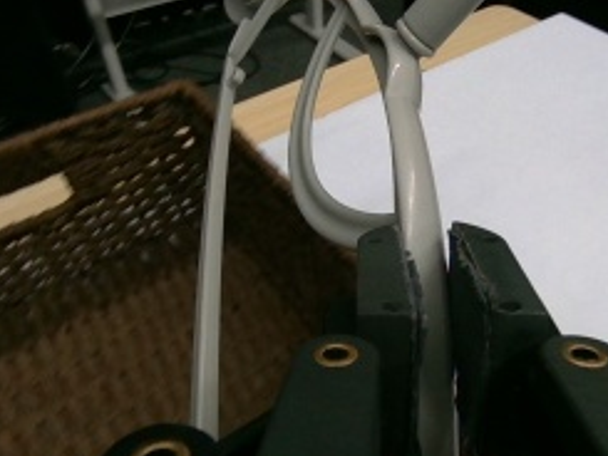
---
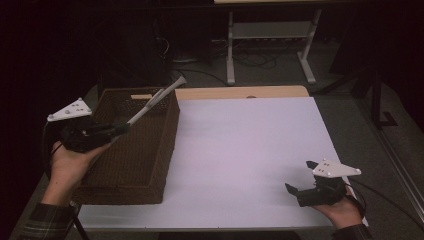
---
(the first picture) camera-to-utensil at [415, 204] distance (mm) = 109
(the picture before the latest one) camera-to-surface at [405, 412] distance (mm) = 78
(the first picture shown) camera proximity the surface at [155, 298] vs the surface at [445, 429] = surface at [445, 429]
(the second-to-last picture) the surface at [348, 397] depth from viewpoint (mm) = 63
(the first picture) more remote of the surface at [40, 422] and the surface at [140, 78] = surface at [140, 78]
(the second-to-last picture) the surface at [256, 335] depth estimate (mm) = 359
